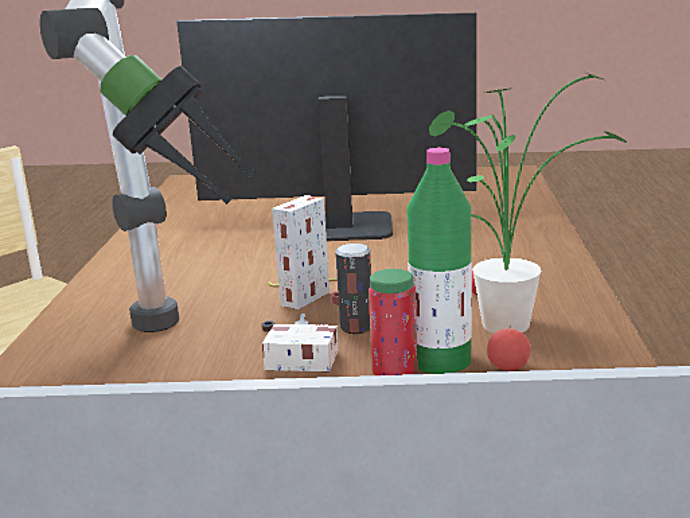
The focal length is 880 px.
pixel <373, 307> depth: 1.19 metres
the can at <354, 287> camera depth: 1.34 metres
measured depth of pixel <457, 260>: 1.17 metres
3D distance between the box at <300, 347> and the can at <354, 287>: 0.14 metres
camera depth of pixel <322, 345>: 1.24 metres
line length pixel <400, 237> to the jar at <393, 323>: 0.64 metres
